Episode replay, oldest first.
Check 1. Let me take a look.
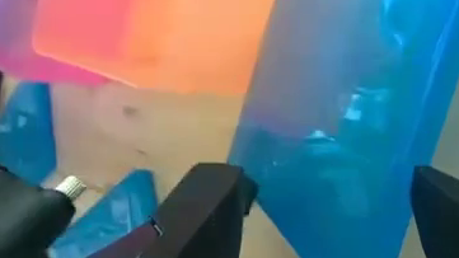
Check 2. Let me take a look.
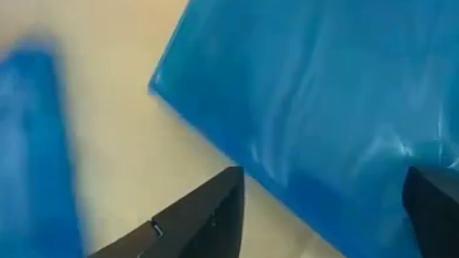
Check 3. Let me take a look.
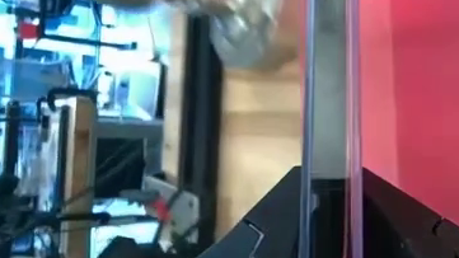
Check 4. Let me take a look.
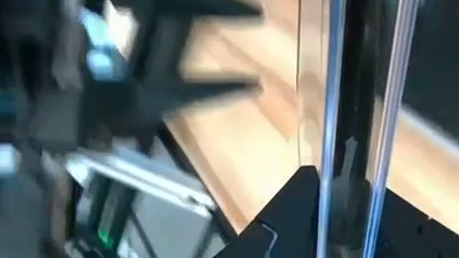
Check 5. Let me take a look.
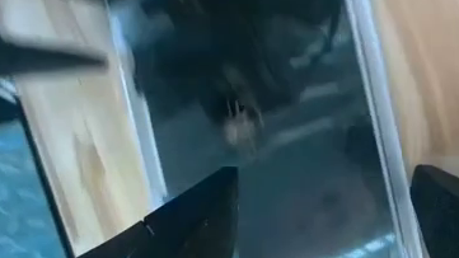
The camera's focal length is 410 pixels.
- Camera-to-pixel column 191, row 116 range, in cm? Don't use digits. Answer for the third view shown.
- fifty-two centimetres
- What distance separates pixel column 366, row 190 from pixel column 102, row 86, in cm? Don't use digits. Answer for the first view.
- thirty-four centimetres
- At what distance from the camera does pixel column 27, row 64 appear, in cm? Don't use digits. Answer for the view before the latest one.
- sixteen centimetres
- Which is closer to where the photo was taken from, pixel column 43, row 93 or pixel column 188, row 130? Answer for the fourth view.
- pixel column 43, row 93
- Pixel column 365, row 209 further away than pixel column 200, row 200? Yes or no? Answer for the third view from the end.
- no
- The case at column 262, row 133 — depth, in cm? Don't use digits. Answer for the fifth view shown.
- fourteen centimetres
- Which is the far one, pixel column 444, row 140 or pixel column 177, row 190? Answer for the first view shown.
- pixel column 444, row 140
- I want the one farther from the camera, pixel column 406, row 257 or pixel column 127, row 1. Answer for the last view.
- pixel column 127, row 1
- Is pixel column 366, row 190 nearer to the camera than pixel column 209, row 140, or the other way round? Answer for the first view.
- pixel column 366, row 190
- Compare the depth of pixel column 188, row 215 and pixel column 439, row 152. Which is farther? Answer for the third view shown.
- pixel column 188, row 215
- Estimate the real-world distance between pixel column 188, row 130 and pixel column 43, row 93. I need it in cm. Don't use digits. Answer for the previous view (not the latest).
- twenty-three centimetres
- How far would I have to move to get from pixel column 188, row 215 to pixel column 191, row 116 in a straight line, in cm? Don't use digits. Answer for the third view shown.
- twelve centimetres
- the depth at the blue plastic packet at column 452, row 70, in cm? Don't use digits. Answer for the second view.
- nine centimetres
